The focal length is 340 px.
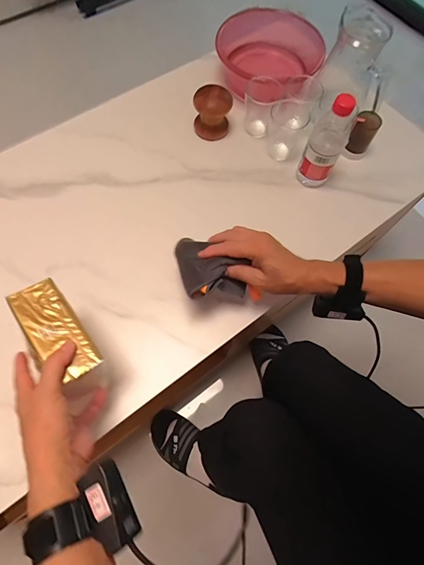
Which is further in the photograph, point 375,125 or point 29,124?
point 29,124

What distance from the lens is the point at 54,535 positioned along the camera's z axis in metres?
0.287

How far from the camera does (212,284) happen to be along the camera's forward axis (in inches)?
18.59

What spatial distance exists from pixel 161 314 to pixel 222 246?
159 mm

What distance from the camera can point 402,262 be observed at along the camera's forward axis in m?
0.453

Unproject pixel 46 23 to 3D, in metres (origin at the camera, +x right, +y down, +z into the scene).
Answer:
(-0.822, -1.290, 1.697)

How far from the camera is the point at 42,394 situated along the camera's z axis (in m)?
0.347

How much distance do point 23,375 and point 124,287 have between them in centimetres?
20.0

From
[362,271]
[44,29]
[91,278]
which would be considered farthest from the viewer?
[44,29]

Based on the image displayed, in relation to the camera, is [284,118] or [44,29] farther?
[44,29]

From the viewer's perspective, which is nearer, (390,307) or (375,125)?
(390,307)

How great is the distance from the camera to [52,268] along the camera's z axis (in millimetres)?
589

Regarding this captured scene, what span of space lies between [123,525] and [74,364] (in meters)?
0.168

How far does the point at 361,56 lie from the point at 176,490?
3.210 ft

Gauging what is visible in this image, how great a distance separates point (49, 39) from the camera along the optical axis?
1.768 meters

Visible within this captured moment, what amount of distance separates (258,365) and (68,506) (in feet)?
2.273

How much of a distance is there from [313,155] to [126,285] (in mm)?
395

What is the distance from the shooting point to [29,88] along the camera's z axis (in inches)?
76.12

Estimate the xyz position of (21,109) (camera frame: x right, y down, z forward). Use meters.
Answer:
(-1.120, -1.019, 2.004)

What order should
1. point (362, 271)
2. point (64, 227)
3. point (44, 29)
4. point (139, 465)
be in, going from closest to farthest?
point (362, 271) → point (64, 227) → point (139, 465) → point (44, 29)

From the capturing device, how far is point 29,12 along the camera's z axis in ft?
5.355

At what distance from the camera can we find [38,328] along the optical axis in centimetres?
39.7

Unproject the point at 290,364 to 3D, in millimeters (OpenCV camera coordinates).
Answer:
(118, 122, 508)
